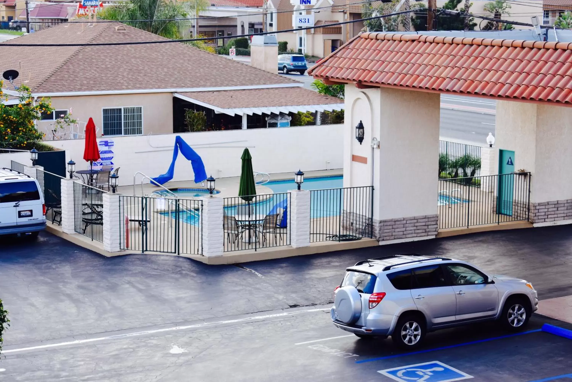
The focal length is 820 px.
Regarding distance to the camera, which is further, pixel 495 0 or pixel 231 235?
pixel 495 0

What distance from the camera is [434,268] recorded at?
14188 millimetres

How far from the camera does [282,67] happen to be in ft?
232

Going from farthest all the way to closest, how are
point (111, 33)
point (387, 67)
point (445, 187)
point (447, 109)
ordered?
point (447, 109)
point (111, 33)
point (445, 187)
point (387, 67)

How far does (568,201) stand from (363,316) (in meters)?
13.0

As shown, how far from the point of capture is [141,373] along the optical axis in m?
13.1

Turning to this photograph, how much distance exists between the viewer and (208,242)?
19766 mm

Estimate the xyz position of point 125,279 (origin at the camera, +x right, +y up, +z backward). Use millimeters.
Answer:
(-3682, -2026, -18703)

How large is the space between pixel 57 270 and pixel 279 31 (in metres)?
12.0

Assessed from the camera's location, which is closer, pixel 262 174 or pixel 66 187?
pixel 66 187

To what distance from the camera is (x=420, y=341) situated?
14.0m

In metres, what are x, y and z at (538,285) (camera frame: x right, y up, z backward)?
(5.61, -2.09, -18.12)

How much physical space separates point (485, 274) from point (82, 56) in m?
25.8

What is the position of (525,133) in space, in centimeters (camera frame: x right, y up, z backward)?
(694, 166, -2362)

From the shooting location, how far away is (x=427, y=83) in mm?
19203

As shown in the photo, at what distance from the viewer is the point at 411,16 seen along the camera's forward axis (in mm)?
75125

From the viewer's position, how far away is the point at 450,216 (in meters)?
24.3

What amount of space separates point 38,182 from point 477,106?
119ft

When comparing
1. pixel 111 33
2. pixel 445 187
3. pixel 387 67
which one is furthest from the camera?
pixel 111 33

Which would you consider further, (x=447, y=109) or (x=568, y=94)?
(x=447, y=109)

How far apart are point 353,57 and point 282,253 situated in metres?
5.63

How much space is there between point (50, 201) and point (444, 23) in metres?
55.0

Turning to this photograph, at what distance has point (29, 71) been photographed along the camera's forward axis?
118 feet
